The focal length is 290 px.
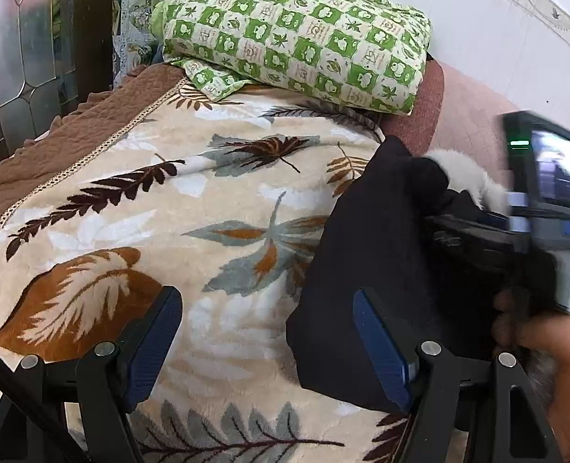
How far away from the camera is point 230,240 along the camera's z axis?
26.5 cm

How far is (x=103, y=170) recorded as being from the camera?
11.65 inches

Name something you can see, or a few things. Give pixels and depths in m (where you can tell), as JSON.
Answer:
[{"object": "folded green-and-cream checked quilt", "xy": [297, 27], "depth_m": 0.362}, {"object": "glass-panelled door", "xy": [21, 8]}, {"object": "leaf-patterned blanket", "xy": [122, 221], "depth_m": 0.256}]

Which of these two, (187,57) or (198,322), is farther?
(187,57)

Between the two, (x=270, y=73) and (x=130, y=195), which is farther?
(x=270, y=73)

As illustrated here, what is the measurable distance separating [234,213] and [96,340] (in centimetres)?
18.6

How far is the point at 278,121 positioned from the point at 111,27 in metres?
0.69

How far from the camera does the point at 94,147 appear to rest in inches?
12.56

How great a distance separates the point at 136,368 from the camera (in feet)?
0.21

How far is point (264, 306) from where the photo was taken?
230mm

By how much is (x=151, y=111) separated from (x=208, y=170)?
0.18 m

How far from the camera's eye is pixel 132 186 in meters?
0.28

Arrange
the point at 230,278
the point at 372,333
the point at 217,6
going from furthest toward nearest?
the point at 217,6 > the point at 230,278 > the point at 372,333

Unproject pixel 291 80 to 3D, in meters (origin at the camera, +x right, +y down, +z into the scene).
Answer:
(0.013, -0.253, 0.433)

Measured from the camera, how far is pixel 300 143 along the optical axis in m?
0.40

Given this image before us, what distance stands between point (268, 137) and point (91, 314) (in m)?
0.34

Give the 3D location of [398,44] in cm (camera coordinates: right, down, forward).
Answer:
(18.2, -28.5, 34.6)

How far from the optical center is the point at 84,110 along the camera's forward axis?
1.192 feet
